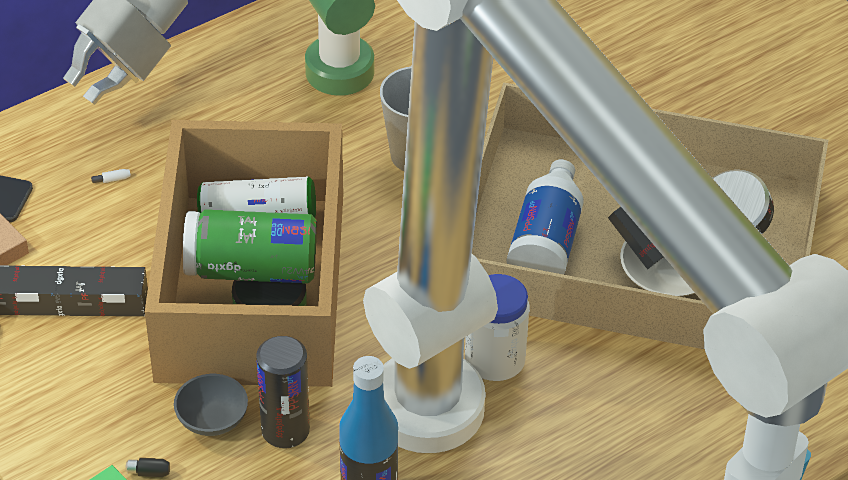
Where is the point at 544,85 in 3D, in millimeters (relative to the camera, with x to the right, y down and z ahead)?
(101, -130, 1766)

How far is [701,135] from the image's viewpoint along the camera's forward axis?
2568 millimetres

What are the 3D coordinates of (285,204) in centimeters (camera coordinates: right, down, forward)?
(-16.1, -4.1, 244.0)

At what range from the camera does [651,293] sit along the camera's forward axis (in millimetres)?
2355

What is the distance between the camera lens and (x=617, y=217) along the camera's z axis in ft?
8.028

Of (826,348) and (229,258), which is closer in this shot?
(826,348)

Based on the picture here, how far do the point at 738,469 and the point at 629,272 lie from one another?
0.667m

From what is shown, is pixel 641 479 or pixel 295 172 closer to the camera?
pixel 641 479

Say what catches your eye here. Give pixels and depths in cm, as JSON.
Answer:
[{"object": "can", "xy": [283, 391], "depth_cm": 221.6}, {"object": "plug", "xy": [148, 467], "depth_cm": 224.9}]

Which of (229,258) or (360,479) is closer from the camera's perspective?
(360,479)

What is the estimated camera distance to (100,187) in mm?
2561

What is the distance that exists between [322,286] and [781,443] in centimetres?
67.4

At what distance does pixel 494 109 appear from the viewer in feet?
8.747

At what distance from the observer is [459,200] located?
6.660 ft

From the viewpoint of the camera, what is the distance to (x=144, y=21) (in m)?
2.513

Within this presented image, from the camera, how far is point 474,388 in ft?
7.576

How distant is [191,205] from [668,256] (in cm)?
93.7

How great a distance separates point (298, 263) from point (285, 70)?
0.432 meters
